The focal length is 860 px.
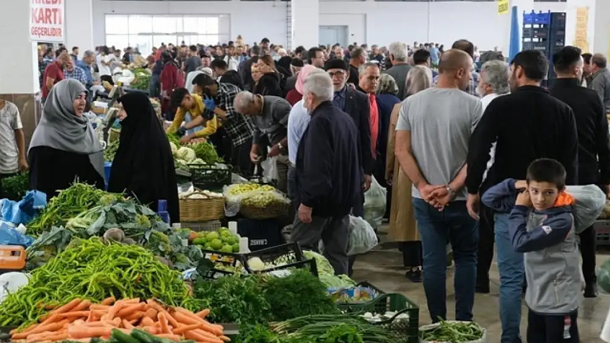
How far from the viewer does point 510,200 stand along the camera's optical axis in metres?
4.59

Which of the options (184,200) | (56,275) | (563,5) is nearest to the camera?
(56,275)

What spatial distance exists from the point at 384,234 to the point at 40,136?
3.83 meters

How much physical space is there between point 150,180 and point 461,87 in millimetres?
2042

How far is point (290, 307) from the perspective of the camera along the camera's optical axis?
402cm

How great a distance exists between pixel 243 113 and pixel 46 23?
7.43 feet

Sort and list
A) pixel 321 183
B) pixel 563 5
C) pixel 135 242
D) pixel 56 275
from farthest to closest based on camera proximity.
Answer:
pixel 563 5
pixel 321 183
pixel 135 242
pixel 56 275

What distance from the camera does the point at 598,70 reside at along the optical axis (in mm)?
10097

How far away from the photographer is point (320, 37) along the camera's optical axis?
131 feet

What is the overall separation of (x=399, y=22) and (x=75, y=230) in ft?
119

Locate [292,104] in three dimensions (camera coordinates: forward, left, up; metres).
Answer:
(8.36, 0.13, 0.65)

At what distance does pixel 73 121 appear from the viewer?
6185mm

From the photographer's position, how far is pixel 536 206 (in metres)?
4.39

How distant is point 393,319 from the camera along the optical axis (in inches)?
159

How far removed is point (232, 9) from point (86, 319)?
1458 inches

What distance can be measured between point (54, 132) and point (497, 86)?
312 centimetres

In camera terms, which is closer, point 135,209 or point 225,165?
point 135,209

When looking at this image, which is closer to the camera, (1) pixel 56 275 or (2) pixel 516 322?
(1) pixel 56 275

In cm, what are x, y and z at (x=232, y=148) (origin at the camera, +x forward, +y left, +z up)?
(939, 79, 25)

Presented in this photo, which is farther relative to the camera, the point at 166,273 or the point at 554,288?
the point at 554,288

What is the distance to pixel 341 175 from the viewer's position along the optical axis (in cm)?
550

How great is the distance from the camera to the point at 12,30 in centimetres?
927

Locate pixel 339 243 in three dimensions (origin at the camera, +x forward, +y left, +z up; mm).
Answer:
(5746, -231, -480)
